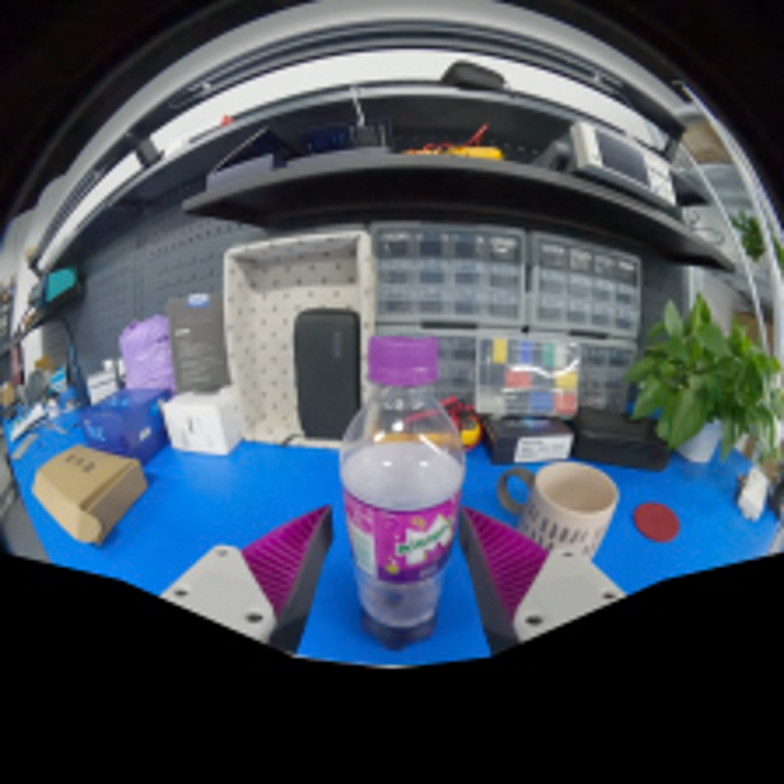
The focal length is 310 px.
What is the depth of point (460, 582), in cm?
24.9
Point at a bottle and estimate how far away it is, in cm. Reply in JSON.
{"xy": [400, 460], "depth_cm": 11.9}
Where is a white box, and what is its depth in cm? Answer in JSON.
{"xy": [204, 421], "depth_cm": 45.8}
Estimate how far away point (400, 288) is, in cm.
50.8
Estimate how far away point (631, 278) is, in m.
0.447
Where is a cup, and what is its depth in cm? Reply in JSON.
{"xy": [575, 488], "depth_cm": 28.4}
